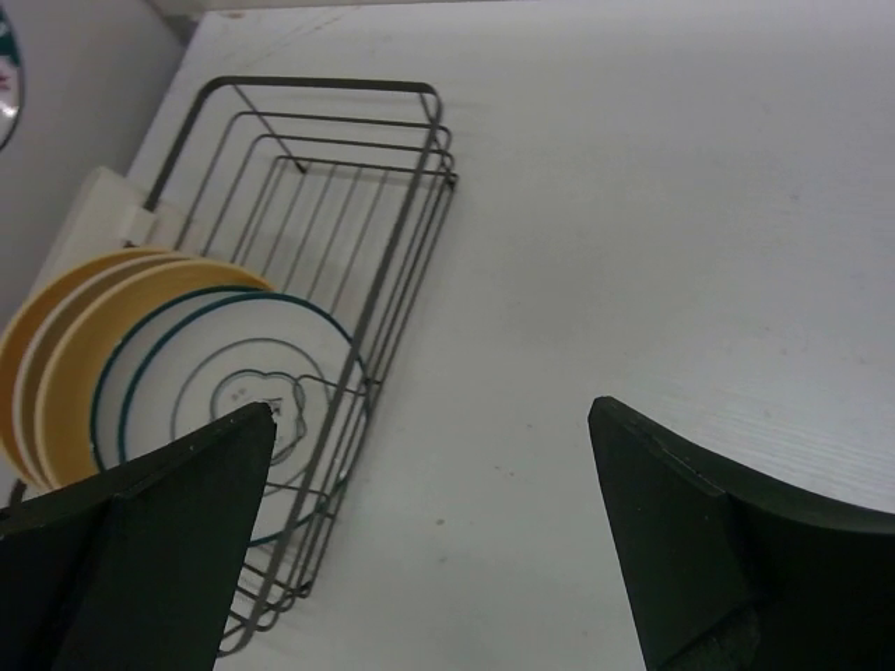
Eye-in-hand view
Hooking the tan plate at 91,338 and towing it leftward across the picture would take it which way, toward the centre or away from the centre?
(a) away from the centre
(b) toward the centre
a

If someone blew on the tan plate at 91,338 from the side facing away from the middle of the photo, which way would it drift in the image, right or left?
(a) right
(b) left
a

